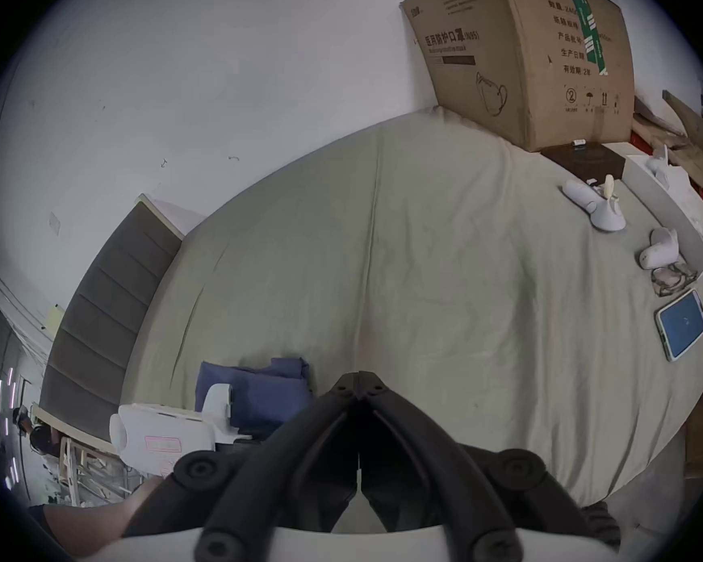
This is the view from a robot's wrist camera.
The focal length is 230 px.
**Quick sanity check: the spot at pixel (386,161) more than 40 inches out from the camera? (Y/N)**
N.

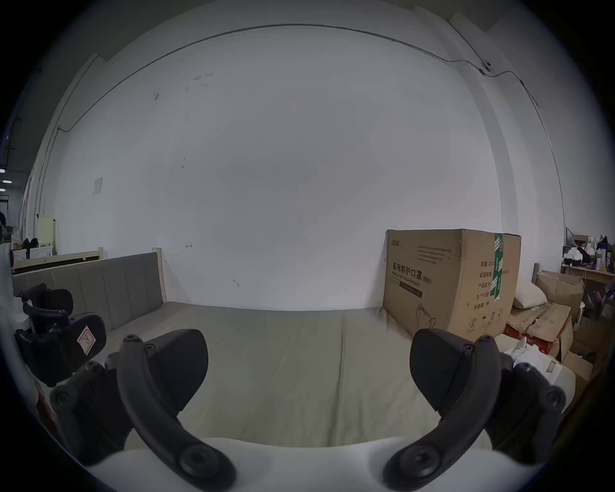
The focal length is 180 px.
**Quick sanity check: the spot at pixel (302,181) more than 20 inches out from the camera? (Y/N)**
Y.

